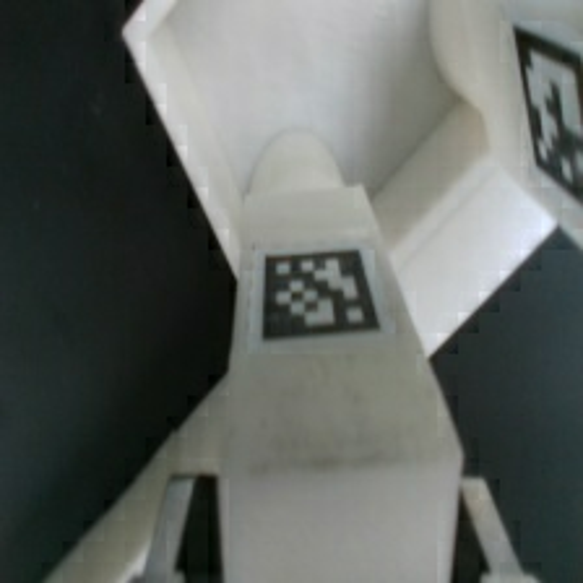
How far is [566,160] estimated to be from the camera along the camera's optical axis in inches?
3.18

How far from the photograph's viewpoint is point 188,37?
4.80 inches

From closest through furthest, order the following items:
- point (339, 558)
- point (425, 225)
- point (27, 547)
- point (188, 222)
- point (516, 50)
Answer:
point (339, 558), point (516, 50), point (425, 225), point (188, 222), point (27, 547)

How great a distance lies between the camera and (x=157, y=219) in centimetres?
13.8

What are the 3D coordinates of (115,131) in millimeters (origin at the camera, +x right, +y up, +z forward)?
(-56, 27, 129)

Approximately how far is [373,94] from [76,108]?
0.303 feet

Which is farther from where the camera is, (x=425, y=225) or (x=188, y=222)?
(x=188, y=222)

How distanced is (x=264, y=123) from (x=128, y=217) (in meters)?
0.05

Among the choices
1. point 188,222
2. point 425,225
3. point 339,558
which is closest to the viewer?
point 339,558

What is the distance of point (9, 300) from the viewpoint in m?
0.14

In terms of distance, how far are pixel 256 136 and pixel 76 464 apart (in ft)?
0.33

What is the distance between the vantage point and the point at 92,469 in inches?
6.23

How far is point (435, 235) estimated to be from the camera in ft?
0.39

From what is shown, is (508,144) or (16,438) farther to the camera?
(16,438)

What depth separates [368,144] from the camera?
0.14 metres

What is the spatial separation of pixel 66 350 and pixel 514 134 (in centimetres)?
14.5

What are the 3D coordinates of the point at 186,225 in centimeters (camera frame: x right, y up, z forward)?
(-3.7, 1.2, 13.9)

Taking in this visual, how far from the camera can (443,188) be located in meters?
0.12

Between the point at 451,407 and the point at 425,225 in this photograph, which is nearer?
the point at 425,225

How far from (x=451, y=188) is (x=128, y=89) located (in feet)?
0.32

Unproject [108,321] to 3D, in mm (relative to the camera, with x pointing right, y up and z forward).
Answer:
(-66, -7, 144)

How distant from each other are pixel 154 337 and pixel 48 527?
66mm

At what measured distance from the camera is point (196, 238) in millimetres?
140
